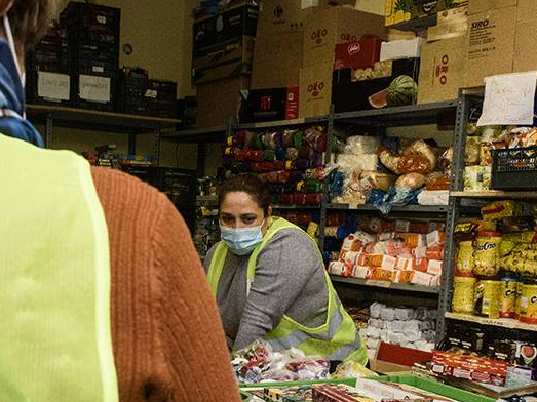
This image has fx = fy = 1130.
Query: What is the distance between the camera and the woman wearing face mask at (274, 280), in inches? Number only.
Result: 143.7
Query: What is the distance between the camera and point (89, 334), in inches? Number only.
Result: 39.8
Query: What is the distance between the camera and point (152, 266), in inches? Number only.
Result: 40.6
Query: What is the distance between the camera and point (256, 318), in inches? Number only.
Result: 143.7
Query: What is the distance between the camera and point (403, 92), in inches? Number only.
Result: 176.5
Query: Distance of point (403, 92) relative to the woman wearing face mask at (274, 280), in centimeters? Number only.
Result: 126.2
